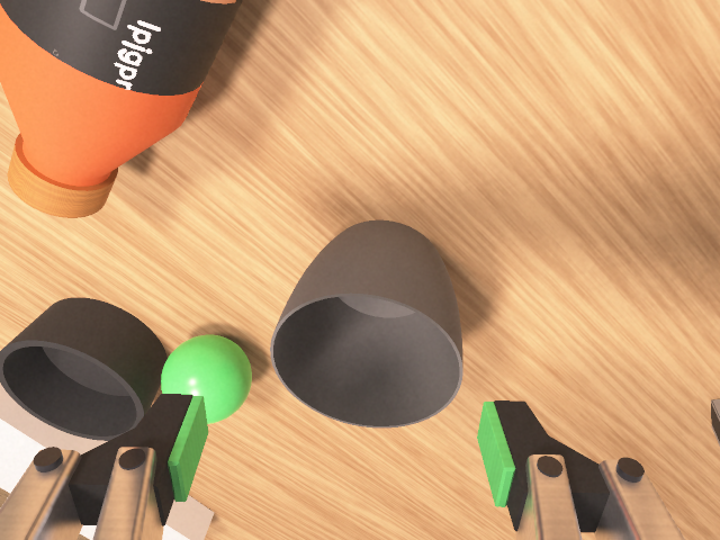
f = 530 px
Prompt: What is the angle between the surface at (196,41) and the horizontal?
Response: 64 deg

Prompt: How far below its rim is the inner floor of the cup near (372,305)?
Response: 2 inches

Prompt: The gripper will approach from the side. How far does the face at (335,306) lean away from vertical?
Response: 17 deg

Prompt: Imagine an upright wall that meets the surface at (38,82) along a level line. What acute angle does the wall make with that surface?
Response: 87 deg

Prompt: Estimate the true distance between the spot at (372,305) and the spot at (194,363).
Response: 3 inches

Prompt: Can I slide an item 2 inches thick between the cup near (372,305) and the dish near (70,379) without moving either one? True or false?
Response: true

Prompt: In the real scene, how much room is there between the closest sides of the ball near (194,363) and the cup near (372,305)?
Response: 2 inches

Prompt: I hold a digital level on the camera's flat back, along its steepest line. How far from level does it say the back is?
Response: 39 deg

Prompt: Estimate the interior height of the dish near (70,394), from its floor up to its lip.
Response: 1 inch

